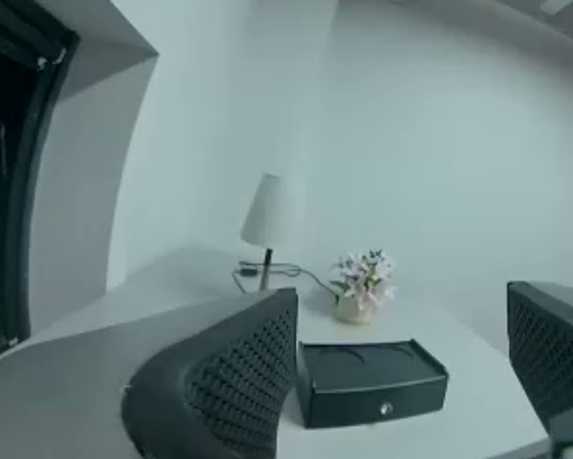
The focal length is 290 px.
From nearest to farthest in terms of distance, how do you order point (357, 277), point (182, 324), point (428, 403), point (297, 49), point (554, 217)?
point (182, 324), point (428, 403), point (357, 277), point (297, 49), point (554, 217)

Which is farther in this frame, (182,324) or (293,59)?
(293,59)

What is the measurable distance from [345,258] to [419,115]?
92.3 centimetres

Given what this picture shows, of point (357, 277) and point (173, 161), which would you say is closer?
point (357, 277)

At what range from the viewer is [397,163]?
4.429 feet

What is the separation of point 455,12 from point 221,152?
1.509 meters

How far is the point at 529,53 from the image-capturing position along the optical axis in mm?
1130

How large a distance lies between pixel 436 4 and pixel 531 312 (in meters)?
1.832

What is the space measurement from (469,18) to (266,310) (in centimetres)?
190.3

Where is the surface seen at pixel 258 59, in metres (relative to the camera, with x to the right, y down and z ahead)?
(-0.166, -0.725, 1.181)

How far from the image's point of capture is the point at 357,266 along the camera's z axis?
81.9 centimetres

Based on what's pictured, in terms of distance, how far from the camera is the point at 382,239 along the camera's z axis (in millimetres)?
1416

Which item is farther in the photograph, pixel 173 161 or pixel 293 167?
pixel 293 167

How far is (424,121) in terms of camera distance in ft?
4.254

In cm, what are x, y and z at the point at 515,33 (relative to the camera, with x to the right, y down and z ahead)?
(135.5, -115.2, 111.9)

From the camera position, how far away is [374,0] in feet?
3.993

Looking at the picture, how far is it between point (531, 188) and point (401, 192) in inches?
32.40

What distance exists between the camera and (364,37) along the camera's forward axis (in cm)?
126.3

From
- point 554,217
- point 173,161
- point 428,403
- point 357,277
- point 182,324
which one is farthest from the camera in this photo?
point 554,217

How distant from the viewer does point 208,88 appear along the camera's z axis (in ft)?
3.407

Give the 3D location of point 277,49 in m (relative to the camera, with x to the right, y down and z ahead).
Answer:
(-0.085, -0.777, 1.166)

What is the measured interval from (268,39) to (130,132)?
2.658 ft

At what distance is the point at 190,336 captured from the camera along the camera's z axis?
9.0cm
